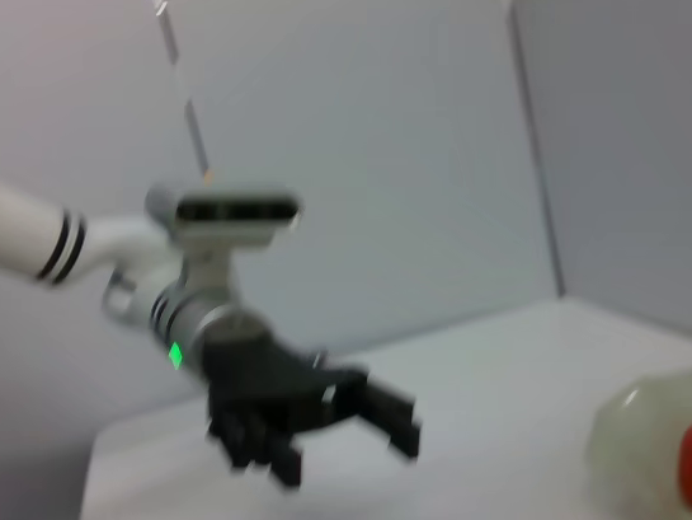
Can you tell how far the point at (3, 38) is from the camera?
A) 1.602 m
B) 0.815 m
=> B
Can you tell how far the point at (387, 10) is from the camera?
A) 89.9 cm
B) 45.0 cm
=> A
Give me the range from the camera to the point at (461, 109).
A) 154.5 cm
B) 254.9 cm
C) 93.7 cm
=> C
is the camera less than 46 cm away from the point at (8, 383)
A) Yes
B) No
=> B
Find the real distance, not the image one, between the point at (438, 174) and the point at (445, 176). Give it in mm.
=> 8 mm
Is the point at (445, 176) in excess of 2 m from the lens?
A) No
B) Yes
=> A
